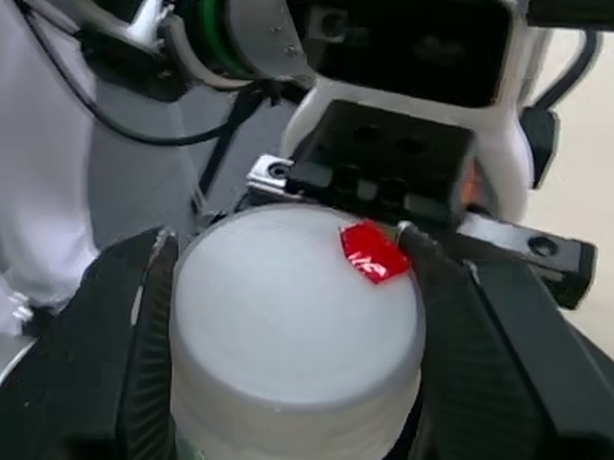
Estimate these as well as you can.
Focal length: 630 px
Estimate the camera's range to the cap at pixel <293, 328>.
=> ~9.0 cm.
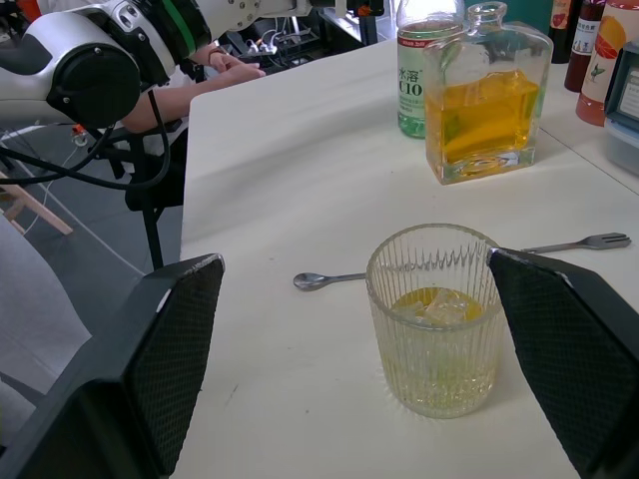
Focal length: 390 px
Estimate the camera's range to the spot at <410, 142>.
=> ~43.5 cm.
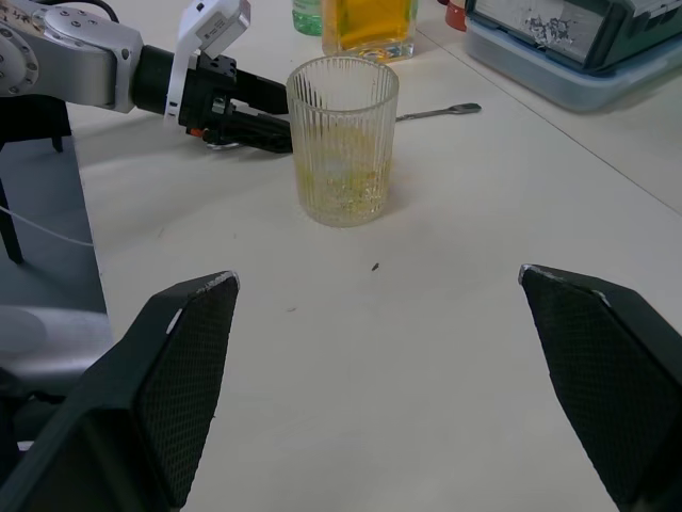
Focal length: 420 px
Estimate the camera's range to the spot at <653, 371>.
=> ~6.1 cm.
